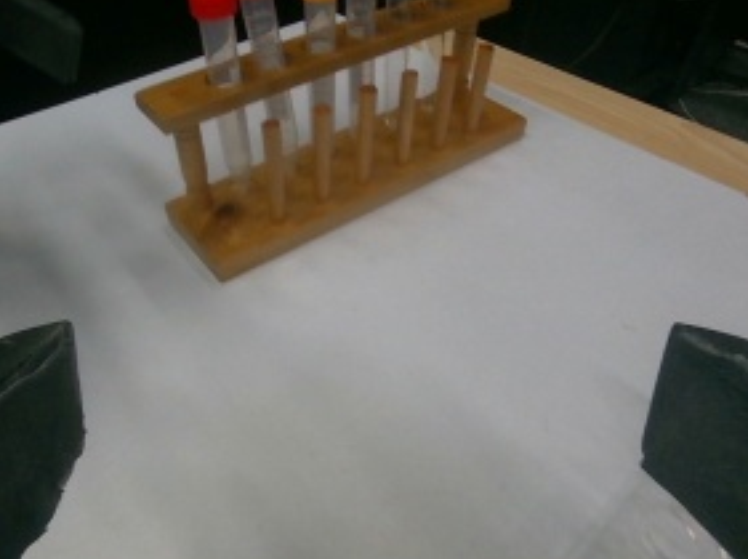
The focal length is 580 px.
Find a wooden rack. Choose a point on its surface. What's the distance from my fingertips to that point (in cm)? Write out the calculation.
Where the fingertips would meet: at (348, 344), depth ~ 11.2 cm
Wooden rack: at (312, 190), depth ~ 33.2 cm
Ahead = object depth - fingertip depth = 33.2 - 11.2 = 22.0 cm
Right of the fingertips ~ -0.3 cm
Down from the fingertips ~ -7.5 cm
Distance = sqrt(ahead**2 + right**2 + down**2) = sqrt(22.0**2 + (-0.3)**2 + (-7.5)**2) = 23.2 cm
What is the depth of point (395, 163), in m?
0.356
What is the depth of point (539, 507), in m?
0.223
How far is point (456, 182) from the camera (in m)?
0.368
